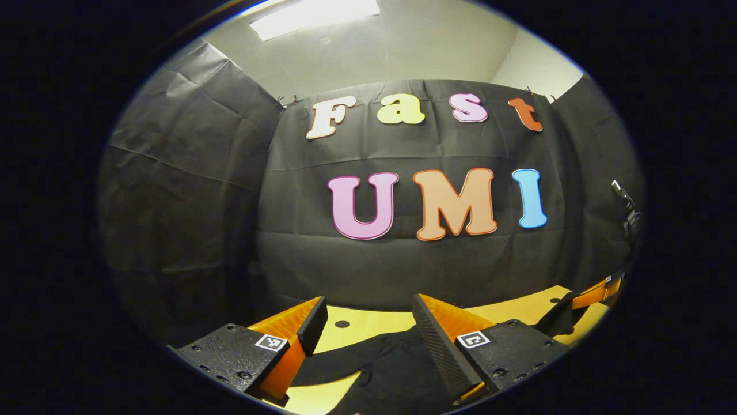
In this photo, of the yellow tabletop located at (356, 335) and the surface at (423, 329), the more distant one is the yellow tabletop located at (356, 335).
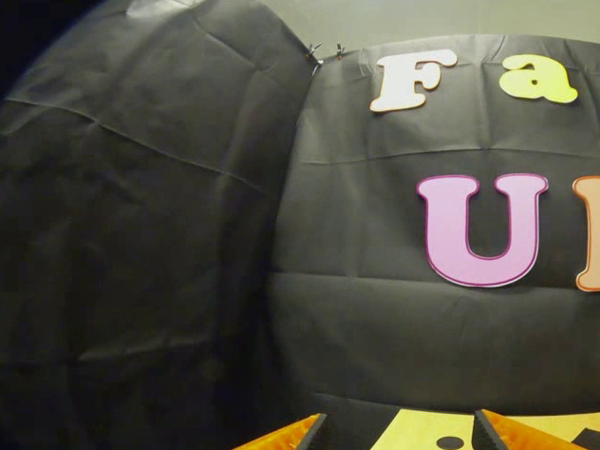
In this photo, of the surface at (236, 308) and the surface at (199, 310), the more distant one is the surface at (236, 308).
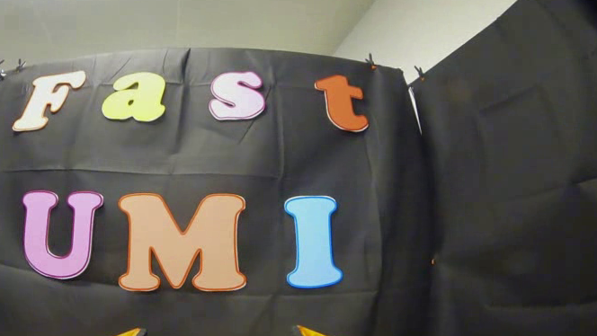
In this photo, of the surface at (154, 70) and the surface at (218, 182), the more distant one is the surface at (154, 70).
